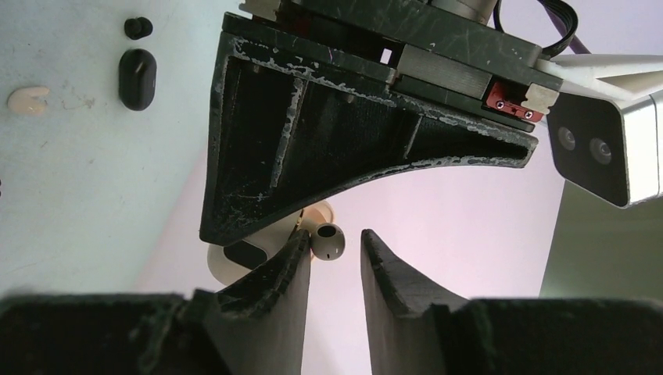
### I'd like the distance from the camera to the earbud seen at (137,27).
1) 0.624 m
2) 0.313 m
2) 0.313 m

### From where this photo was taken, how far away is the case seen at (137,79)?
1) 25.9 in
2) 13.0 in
2) 13.0 in

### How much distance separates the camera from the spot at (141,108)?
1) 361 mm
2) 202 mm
1) 361 mm

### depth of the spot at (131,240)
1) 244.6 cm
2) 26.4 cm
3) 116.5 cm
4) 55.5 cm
4) 55.5 cm

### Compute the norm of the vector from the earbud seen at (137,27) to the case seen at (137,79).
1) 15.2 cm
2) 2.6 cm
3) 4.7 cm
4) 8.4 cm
3) 4.7 cm

